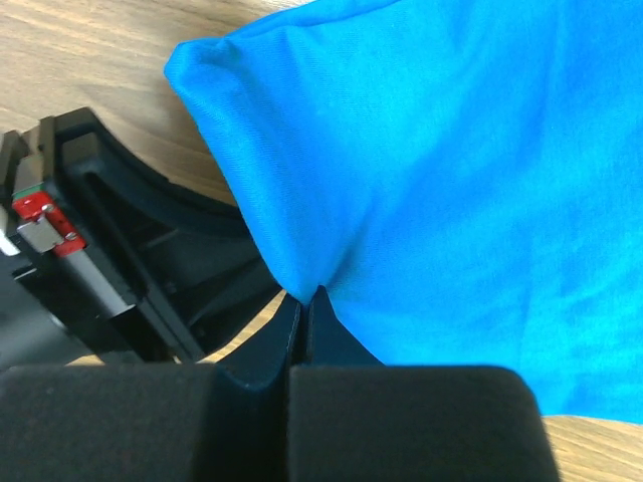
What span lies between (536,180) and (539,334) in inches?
3.31

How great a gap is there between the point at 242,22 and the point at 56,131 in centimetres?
8.7

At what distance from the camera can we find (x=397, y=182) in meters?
0.18

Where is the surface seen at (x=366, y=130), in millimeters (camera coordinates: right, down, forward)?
(18, -49, 171)

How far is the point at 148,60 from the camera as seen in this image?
177mm

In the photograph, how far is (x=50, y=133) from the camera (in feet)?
0.37

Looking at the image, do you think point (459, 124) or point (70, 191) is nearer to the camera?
point (70, 191)

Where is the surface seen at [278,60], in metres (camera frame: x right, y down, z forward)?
(-0.018, -0.072, 0.156)

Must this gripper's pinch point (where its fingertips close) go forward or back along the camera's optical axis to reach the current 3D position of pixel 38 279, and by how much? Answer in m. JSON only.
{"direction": "back", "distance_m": 0.046}

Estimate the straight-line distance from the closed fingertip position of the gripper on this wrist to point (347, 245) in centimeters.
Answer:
4.0

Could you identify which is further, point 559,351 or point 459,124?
point 559,351

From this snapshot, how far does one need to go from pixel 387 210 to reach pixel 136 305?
0.11 meters

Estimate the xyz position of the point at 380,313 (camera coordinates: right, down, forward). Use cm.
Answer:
(2.8, 3.5, 19.7)

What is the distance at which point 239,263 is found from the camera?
166mm

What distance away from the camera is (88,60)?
18.2 centimetres

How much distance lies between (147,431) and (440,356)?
19.7 cm

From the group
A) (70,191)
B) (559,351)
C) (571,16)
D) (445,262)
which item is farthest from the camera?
(559,351)

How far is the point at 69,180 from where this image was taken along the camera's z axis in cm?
10.0

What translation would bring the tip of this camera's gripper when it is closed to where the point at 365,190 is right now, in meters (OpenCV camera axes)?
(0.024, -0.043, 0.028)

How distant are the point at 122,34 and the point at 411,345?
0.20 m

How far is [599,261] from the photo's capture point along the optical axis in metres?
0.19

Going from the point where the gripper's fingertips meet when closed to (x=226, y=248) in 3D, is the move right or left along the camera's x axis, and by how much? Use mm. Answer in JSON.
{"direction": "left", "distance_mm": 33}

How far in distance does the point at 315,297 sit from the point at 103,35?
0.15 metres

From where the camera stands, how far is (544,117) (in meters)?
0.16

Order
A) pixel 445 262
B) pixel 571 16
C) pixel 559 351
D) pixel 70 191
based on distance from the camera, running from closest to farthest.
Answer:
pixel 70 191, pixel 571 16, pixel 445 262, pixel 559 351

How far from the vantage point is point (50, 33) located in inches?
7.06

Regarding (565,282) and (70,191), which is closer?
(70,191)
